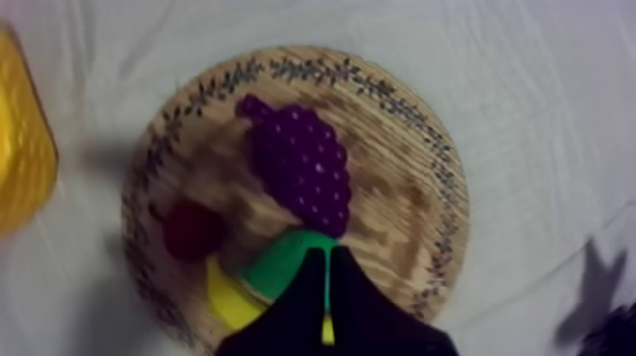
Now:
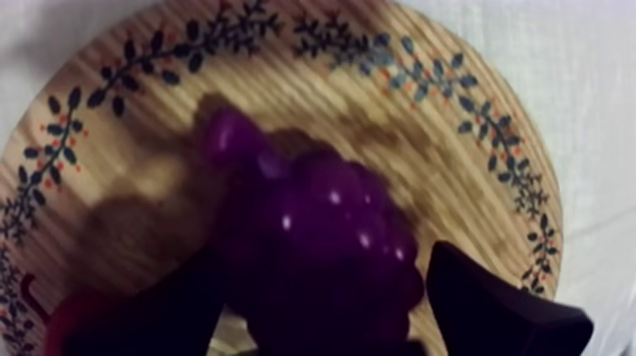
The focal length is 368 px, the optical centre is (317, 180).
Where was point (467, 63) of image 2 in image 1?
[352, 62]
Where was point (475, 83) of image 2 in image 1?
[358, 69]
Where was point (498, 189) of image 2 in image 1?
[391, 117]
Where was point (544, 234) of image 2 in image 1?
[434, 138]
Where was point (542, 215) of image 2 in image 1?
[427, 127]
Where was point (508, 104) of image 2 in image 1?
[381, 75]
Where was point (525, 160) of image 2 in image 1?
[402, 99]
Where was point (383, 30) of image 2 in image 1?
[308, 58]
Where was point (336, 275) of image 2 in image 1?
[301, 143]
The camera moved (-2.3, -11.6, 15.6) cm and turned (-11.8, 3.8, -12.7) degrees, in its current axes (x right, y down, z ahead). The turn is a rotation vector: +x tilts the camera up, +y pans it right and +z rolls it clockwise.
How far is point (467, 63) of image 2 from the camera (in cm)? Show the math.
Same point in image 1: (352, 62)
Lens distortion: too large to triangulate
Depth ≈ 14.5 cm
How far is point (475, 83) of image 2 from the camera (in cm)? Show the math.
Same point in image 1: (358, 69)
Lens distortion: too large to triangulate
Depth ≈ 14.7 cm
